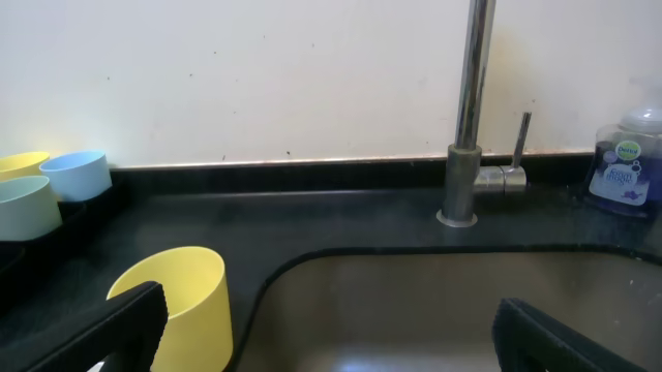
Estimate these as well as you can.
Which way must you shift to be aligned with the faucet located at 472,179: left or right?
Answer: right
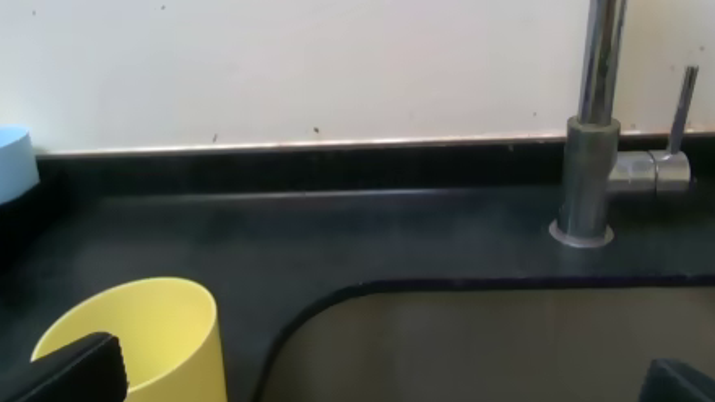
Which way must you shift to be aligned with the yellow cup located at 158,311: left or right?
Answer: left
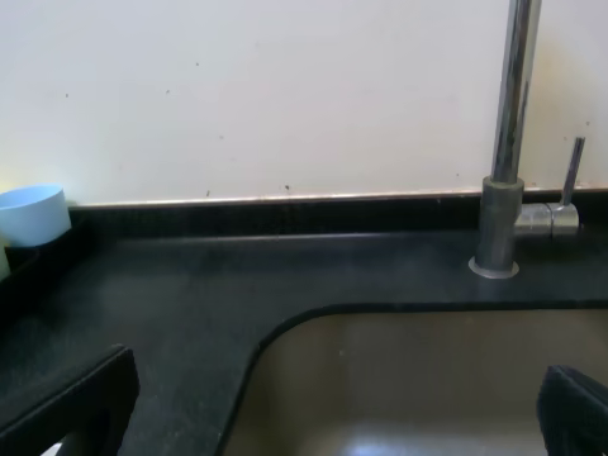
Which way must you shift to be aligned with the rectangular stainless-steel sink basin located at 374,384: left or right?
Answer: right
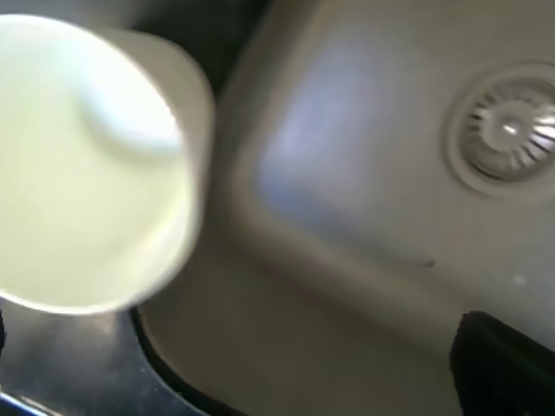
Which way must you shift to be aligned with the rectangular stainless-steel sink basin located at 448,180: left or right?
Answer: right
